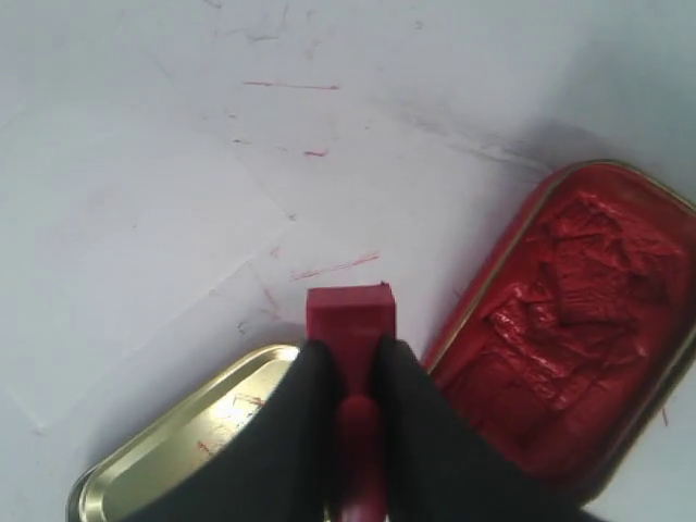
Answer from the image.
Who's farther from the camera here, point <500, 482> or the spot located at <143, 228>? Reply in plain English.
In terms of distance to the camera, between point <500, 482> and the spot located at <143, 228> the larger belongs to the spot located at <143, 228>.
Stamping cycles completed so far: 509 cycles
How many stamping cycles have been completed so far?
509 cycles
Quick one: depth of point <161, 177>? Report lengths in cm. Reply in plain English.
The camera is separated from point <161, 177> by 22.5 cm.
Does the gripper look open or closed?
The gripper looks closed around a red object.
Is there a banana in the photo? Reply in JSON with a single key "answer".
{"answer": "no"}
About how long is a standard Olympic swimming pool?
50 metres
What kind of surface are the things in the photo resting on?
They are resting on a white surface with some reddish marks on it.
